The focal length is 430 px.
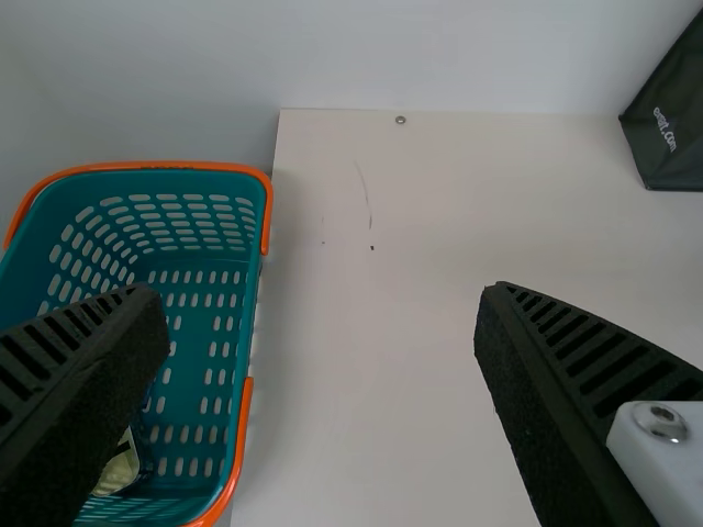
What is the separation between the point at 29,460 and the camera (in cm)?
6.5

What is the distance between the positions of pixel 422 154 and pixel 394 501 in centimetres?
41.0

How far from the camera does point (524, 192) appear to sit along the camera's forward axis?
54.6cm

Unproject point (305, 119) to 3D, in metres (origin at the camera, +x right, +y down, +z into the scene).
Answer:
(-0.064, -0.194, 0.604)

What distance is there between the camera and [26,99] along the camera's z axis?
57.1 centimetres

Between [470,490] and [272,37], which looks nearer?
[470,490]

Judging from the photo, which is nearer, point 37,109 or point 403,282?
point 403,282

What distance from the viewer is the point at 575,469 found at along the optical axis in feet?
0.21

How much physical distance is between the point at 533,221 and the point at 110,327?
1.696ft

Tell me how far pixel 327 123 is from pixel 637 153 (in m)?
0.42

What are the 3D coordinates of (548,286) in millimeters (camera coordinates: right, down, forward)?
(224, 33, 485)

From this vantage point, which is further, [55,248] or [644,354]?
[55,248]

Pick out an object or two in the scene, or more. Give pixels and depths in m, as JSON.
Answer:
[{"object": "teal basket", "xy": [166, 169], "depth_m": 0.510}]

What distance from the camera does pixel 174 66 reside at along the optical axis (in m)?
0.56

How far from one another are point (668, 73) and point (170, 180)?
2.056ft

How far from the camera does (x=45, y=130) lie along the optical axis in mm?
606

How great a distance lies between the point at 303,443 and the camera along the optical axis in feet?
1.33

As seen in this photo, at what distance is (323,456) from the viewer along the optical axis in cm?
40.1
